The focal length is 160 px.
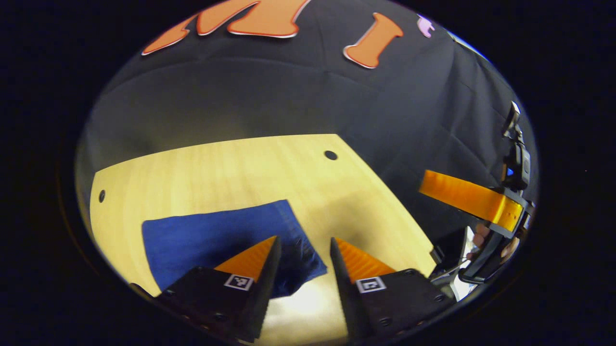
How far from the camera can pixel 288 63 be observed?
29.0 cm

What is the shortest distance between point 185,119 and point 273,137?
31.0cm

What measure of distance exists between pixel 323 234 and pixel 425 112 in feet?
2.39

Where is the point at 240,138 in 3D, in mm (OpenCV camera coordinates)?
(-222, -143, 457)

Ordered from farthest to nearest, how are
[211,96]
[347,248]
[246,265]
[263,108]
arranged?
[263,108], [211,96], [347,248], [246,265]

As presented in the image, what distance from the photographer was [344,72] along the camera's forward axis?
38.0 cm

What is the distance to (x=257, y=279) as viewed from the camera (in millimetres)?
69

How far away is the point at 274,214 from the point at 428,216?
2.672 ft

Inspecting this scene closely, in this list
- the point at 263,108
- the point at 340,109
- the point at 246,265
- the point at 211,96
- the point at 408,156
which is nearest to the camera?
the point at 246,265

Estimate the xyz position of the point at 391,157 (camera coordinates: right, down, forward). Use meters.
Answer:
(0.442, -0.112, 0.728)

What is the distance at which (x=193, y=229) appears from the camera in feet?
0.76

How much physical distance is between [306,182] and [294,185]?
0.124 ft

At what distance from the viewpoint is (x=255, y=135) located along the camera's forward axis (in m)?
0.48

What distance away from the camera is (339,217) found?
0.38m

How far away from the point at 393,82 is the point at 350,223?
66.1 cm

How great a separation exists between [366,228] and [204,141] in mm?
577

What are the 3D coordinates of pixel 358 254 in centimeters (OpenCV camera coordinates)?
(4.0, 7.1, 10.3)

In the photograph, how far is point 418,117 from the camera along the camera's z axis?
0.53 metres

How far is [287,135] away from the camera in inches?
21.71

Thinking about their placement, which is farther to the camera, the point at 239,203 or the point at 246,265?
the point at 239,203

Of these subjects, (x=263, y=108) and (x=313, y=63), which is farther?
(x=263, y=108)

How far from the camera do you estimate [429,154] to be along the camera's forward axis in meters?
0.57
